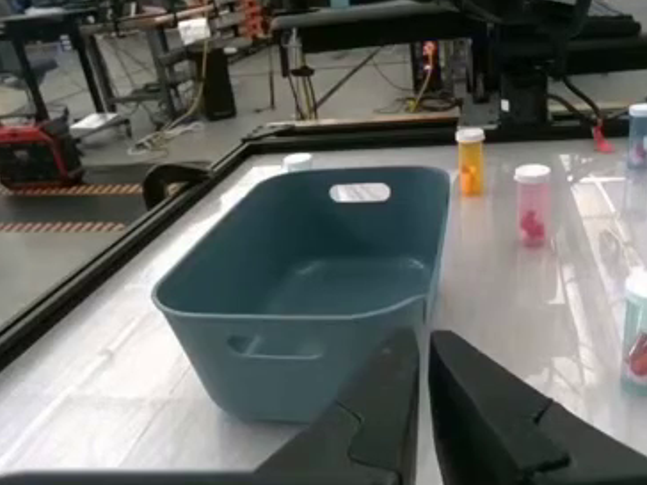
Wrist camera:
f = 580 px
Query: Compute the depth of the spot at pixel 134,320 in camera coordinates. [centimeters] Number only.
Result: 48.0
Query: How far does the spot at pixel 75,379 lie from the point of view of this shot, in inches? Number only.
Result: 16.9
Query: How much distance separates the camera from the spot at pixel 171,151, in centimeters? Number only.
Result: 300.1
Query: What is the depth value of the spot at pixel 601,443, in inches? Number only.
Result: 2.4
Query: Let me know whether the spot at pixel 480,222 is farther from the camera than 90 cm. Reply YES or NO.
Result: NO
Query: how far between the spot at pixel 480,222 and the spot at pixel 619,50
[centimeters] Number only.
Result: 34.7
